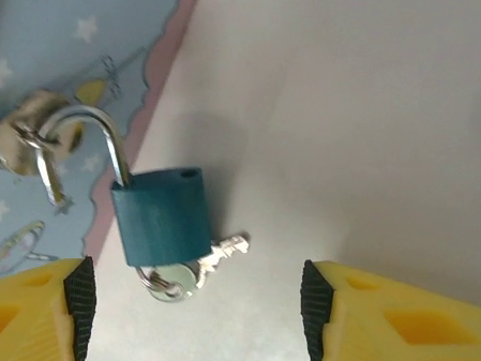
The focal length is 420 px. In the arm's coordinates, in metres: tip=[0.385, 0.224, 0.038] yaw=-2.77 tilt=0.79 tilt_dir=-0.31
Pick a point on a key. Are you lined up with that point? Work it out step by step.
Key: pixel (216, 253)
Going straight down, the gripper lands at: (254, 254)
Gap right in the picture: about -0.012 m
Gap up in the picture: about -0.002 m
Picture right, in the arm's axes = (cos(yaw), sin(yaw)) = (cos(-2.77), sin(-2.77)) = (-0.932, -0.363)
Picture up, in the arm's axes = (-sin(yaw), cos(yaw)) = (0.363, -0.932)
Move = gap right * picture right + gap up * picture up = -0.012 * (-0.932, -0.363) + (-0.002) * (0.363, -0.932) = (0.010, 0.006) m
Goal = tip + move = (0.385, 0.224) + (0.010, 0.006) = (0.395, 0.230) m
Length of the move = sqrt(0.010^2 + 0.006^2) = 0.012 m
Lined up (within 0.02 m)? 0.012 < 0.02, so yes
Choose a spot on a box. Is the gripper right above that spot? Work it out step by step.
Box: pixel (56, 33)
Going straight down, the gripper lands at: (254, 254)
Gap right in the picture: about -0.025 m
Gap up in the picture: about 0.054 m
Picture right, in the arm's axes = (cos(yaw), sin(yaw)) = (cos(-2.77), sin(-2.77)) = (-0.932, -0.363)
Picture up, in the arm's axes = (-sin(yaw), cos(yaw)) = (0.363, -0.932)
Move = gap right * picture right + gap up * picture up = -0.025 * (-0.932, -0.363) + 0.054 * (0.363, -0.932) = (0.043, -0.041) m
Goal = tip + move = (0.385, 0.224) + (0.043, -0.041) = (0.428, 0.183) m
Length of the move = sqrt(0.043^2 + (-0.041)^2) = 0.059 m
Lined up (within 0.02 m)? 0.059 >= 0.02, so no
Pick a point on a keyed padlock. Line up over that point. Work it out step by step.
Keyed padlock: pixel (161, 217)
Going straight down, the gripper lands at: (254, 254)
Gap right in the picture: about -0.016 m
Gap up in the picture: about 0.011 m
Picture right, in the arm's axes = (cos(yaw), sin(yaw)) = (cos(-2.77), sin(-2.77)) = (-0.932, -0.363)
Picture up, in the arm's axes = (-sin(yaw), cos(yaw)) = (0.363, -0.932)
Move = gap right * picture right + gap up * picture up = -0.016 * (-0.932, -0.363) + 0.011 * (0.363, -0.932) = (0.019, -0.004) m
Goal = tip + move = (0.385, 0.224) + (0.019, -0.004) = (0.404, 0.220) m
Length of the move = sqrt(0.019^2 + (-0.004)^2) = 0.019 m
Lined up before moving (within 0.02 m)? 0.019 < 0.02, so yes
